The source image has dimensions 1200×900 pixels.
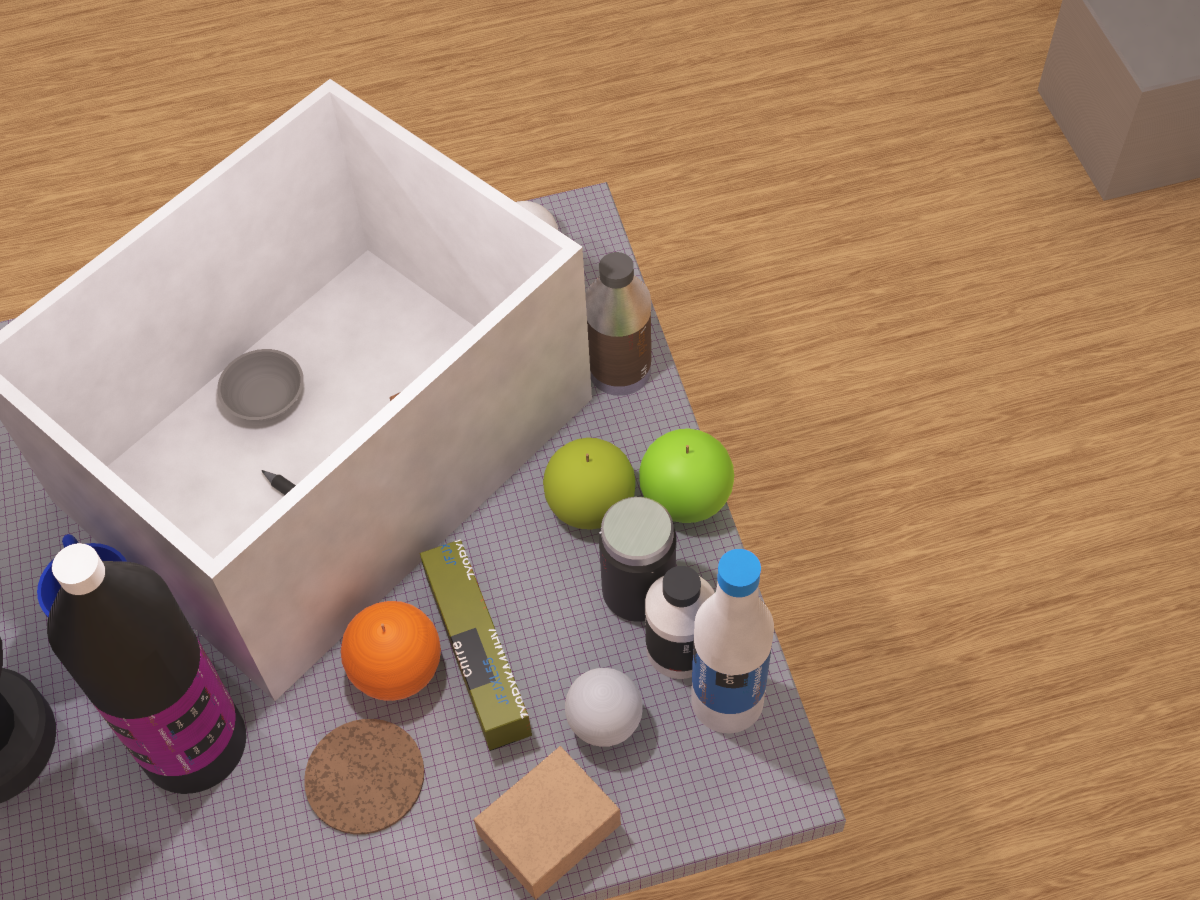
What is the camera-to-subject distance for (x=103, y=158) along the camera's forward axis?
8.376 feet

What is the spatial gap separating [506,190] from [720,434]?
565mm

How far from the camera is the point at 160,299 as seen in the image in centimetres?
136.9

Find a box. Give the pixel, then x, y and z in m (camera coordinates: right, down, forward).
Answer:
[548, 822], at (-0.040, 0.287, 1.214)

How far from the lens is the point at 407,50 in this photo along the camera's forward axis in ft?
8.741

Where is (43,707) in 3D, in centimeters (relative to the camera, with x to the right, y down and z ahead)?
(-45.4, 21.0, 128.5)

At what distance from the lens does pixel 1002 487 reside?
2169 mm

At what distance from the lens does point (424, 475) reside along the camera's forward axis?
4.249ft

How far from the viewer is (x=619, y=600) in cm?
131.4

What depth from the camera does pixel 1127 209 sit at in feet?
7.966

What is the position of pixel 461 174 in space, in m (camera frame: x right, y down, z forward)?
(-0.117, -0.233, 1.330)

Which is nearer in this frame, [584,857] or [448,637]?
[584,857]

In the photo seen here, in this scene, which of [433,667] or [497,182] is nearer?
[433,667]

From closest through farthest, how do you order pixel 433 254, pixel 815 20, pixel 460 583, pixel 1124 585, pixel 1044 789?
pixel 460 583, pixel 433 254, pixel 1044 789, pixel 1124 585, pixel 815 20

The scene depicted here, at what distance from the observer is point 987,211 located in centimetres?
243.5

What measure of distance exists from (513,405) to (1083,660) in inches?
40.17

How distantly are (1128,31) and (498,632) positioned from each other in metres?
1.497

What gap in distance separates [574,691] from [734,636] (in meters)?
0.165
